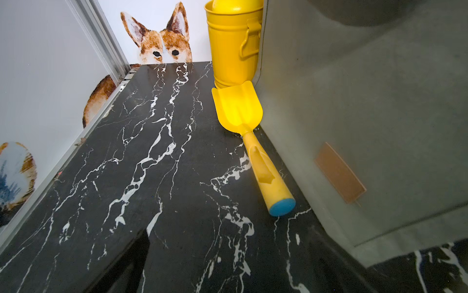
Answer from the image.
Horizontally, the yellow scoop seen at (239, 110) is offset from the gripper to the right.
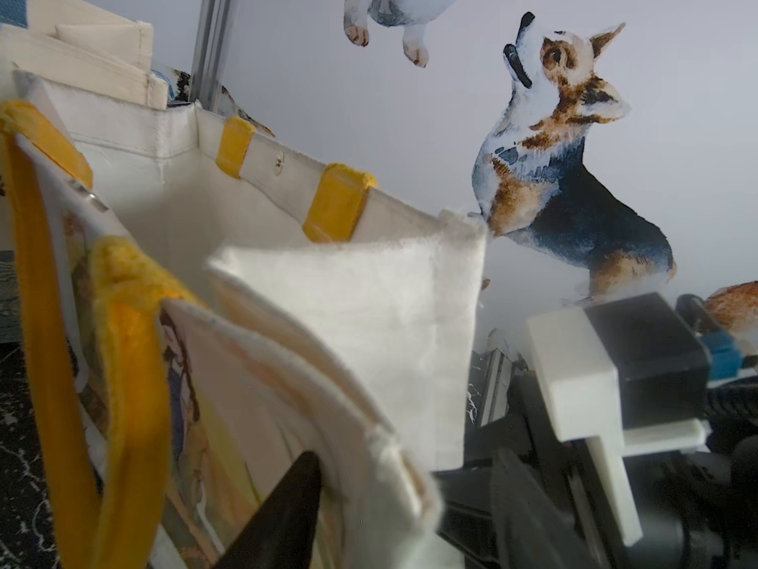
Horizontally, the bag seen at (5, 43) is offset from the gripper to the left.
